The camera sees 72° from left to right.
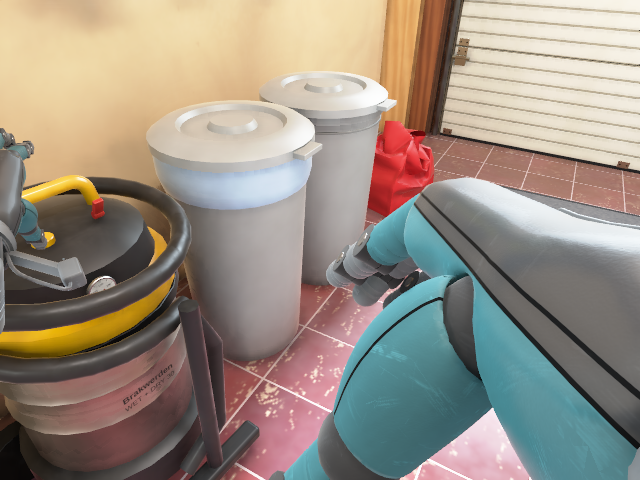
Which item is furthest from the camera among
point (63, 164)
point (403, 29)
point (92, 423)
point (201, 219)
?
point (403, 29)

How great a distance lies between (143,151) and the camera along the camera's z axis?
50.01 inches

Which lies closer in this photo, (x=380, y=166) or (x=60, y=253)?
(x=60, y=253)

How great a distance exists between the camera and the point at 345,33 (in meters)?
2.155

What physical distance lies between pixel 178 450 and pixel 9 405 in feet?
1.058

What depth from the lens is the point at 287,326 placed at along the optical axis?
1.278m

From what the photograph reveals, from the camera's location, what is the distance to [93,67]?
3.492 feet

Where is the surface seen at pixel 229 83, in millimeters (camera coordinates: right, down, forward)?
(-312, -539, 1513)

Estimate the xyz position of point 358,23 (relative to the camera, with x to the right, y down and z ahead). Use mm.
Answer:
(197, -1108, 2248)

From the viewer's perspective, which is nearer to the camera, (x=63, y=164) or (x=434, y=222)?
(x=434, y=222)

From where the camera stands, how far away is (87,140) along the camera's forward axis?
110.5 centimetres

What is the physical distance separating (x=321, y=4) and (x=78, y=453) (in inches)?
71.96

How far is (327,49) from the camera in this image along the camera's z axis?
6.705 ft

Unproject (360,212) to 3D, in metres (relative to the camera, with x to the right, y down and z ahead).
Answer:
(0.135, -0.091, 1.461)

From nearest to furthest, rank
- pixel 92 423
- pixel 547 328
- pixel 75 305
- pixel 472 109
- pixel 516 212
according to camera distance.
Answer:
pixel 547 328
pixel 516 212
pixel 75 305
pixel 92 423
pixel 472 109

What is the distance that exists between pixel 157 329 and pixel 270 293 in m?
0.458

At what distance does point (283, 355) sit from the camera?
1302 millimetres

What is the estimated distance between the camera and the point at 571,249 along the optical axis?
0.227ft

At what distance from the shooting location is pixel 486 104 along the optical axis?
2.635 m

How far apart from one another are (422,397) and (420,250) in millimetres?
42

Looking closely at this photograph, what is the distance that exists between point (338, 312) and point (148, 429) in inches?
28.98

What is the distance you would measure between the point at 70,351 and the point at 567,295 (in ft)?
2.423

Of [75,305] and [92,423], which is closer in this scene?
[75,305]
